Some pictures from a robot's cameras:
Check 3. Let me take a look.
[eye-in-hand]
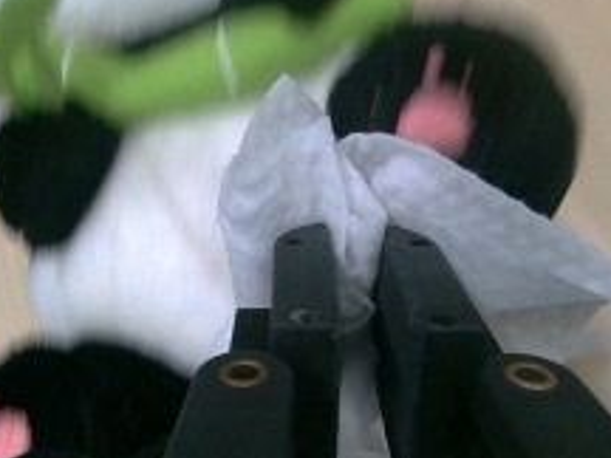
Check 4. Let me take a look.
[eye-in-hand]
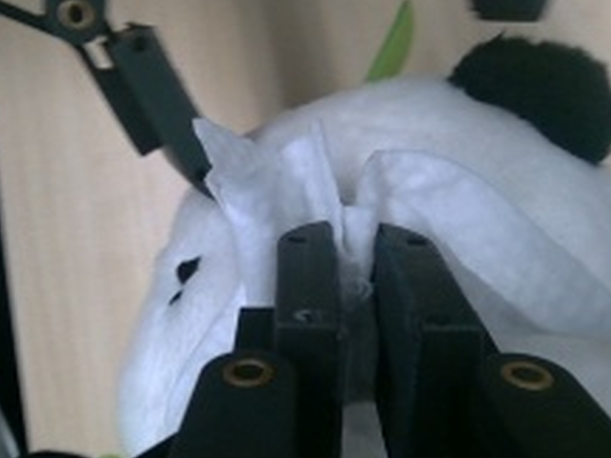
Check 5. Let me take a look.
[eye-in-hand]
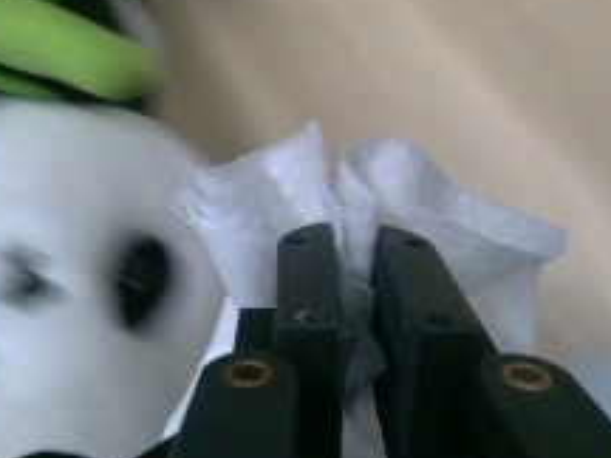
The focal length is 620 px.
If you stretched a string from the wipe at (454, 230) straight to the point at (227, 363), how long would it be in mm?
Roughly 59 mm.
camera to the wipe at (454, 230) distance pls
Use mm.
About 115 mm.
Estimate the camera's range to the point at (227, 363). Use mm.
Roughly 71 mm.
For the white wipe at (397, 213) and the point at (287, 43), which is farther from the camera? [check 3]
I'd go with the point at (287, 43).
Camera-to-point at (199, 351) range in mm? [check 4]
Approximately 106 mm.
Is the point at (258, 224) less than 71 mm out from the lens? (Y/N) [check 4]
N
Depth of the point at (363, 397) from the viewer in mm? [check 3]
It's 96 mm away.
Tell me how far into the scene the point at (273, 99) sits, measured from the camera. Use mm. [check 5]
The point at (273, 99) sits about 244 mm away.
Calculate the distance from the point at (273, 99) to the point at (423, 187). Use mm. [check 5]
Roughly 135 mm in a straight line.
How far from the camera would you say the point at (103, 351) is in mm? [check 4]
It's about 225 mm away.
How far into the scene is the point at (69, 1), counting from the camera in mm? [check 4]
Looks like 105 mm.
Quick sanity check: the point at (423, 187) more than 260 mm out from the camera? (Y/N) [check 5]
N
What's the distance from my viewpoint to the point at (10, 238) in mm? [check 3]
Close to 254 mm.
